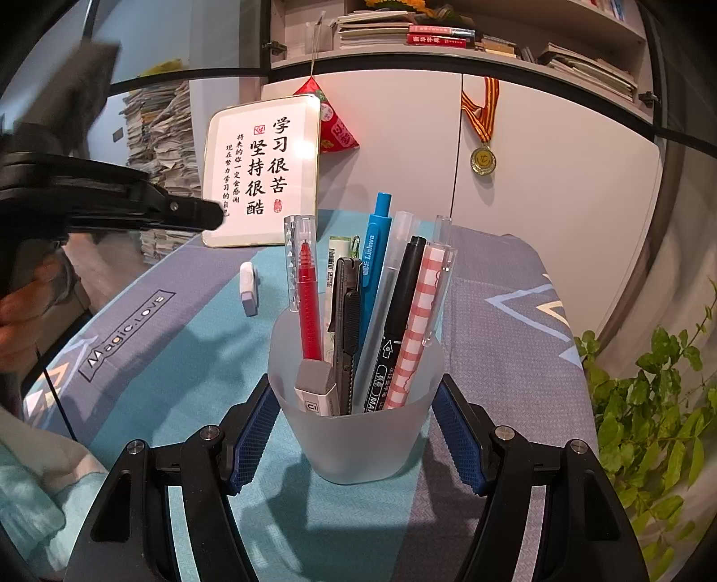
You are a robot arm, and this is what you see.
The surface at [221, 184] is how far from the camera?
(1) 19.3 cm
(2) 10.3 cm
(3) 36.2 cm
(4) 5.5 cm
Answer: 3
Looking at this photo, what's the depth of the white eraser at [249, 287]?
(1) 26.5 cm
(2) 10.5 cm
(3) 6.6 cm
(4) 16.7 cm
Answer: 1
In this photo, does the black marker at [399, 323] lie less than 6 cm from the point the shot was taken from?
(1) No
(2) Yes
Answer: 1
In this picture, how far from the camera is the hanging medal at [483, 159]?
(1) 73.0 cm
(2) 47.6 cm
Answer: 2
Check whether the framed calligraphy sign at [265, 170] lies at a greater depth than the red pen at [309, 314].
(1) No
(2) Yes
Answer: 2
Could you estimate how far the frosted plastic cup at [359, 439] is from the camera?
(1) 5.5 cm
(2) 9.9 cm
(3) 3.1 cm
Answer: 2
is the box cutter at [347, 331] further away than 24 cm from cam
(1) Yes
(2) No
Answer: 2
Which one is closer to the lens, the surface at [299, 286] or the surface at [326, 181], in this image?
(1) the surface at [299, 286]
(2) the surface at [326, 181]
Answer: 1
